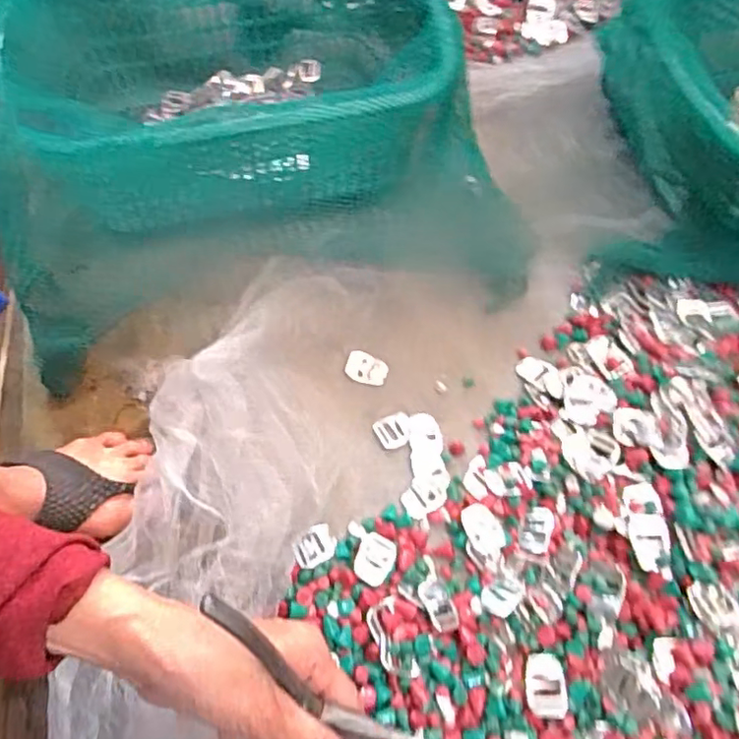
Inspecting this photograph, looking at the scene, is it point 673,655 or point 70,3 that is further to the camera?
point 70,3

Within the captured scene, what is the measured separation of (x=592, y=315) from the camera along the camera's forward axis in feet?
2.08

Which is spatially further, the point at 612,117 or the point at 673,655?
the point at 612,117

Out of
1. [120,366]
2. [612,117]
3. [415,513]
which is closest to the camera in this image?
[415,513]

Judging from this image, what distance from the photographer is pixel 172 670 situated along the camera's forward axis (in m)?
0.27

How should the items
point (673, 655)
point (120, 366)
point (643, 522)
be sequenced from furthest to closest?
1. point (120, 366)
2. point (643, 522)
3. point (673, 655)

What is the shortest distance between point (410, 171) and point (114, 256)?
34.2 cm

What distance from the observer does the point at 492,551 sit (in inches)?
19.94

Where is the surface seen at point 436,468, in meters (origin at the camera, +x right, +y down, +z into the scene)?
(0.063, 0.094, 0.556)

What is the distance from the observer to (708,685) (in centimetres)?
41.3

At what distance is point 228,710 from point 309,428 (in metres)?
0.26

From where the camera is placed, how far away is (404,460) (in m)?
0.56

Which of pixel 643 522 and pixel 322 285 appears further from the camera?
pixel 322 285

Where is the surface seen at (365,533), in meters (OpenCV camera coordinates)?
(-0.003, 0.144, 0.517)

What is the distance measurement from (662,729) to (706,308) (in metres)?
0.39

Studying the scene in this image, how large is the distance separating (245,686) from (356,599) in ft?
0.73

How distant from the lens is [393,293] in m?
0.62

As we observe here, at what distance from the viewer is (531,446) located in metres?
0.55

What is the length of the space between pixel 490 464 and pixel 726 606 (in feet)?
0.69

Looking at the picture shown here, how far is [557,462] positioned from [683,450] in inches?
4.01

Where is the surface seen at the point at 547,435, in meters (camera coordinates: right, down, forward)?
(0.167, 0.062, 0.553)

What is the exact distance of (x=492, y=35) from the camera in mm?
852

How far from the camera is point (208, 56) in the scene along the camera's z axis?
78.1cm
